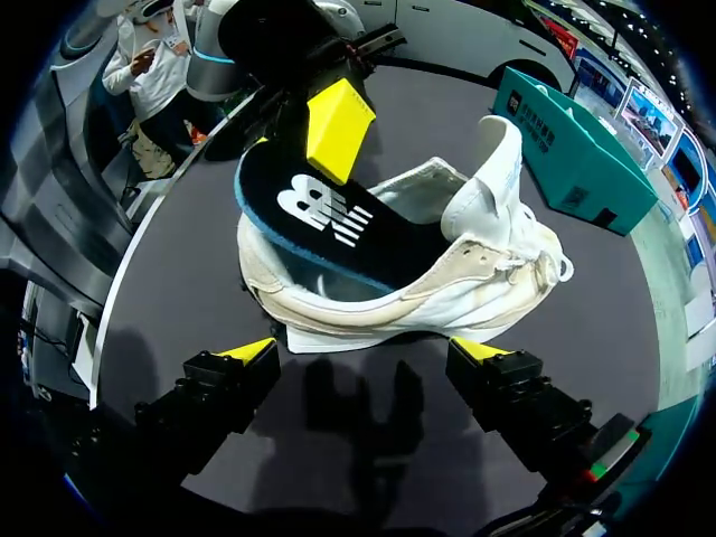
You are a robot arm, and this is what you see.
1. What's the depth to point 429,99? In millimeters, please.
It's roughly 455 mm from the lens.
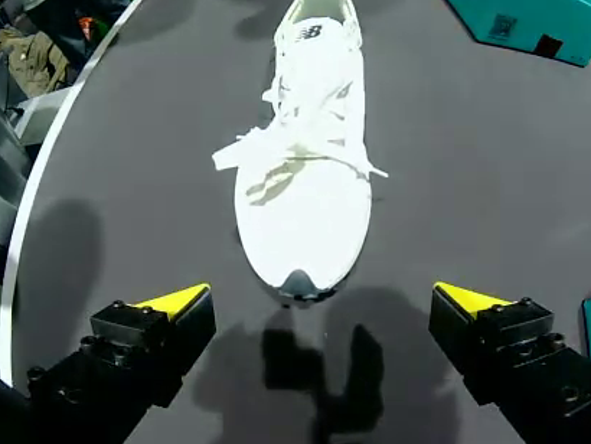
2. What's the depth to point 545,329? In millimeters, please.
It's roughly 64 mm from the lens.
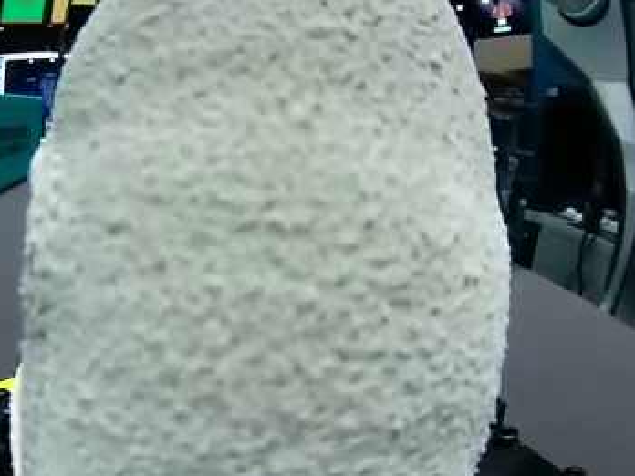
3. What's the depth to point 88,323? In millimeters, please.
It's roughly 40 mm from the lens.
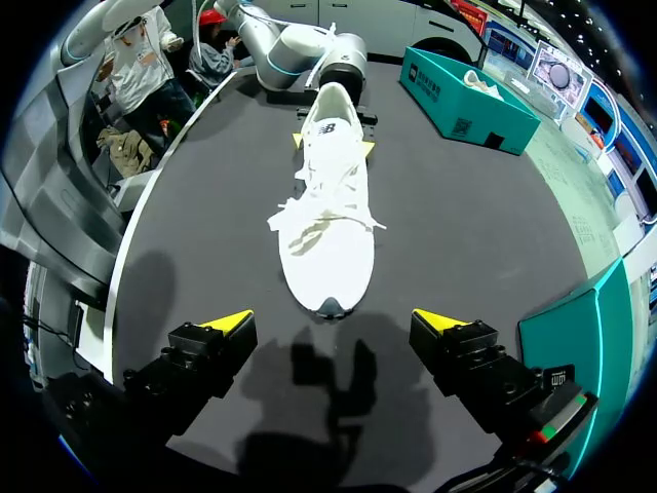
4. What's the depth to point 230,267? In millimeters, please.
It's roughly 249 mm from the lens.
